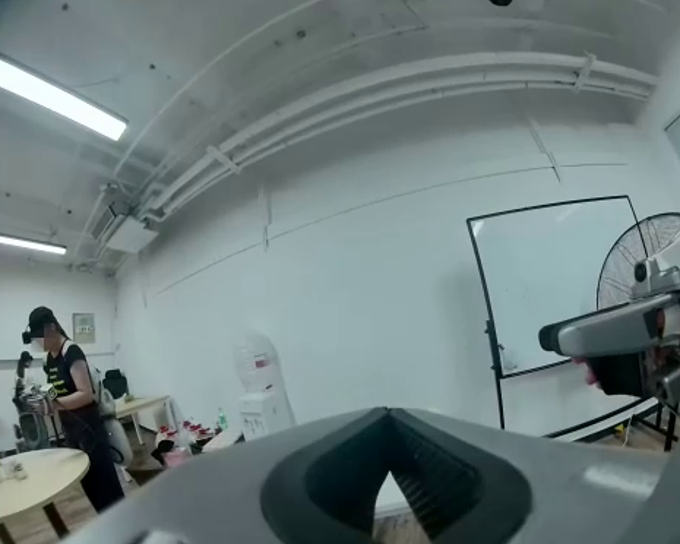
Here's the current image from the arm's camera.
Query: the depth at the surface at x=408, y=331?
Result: approx. 1.36 m
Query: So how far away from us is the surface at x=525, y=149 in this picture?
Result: approx. 1.22 m
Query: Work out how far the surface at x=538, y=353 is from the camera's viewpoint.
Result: approx. 0.77 m
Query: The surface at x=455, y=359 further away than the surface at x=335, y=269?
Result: nope
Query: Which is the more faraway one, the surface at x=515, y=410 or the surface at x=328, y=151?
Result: the surface at x=328, y=151
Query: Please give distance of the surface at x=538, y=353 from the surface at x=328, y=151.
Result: approx. 2.16 m
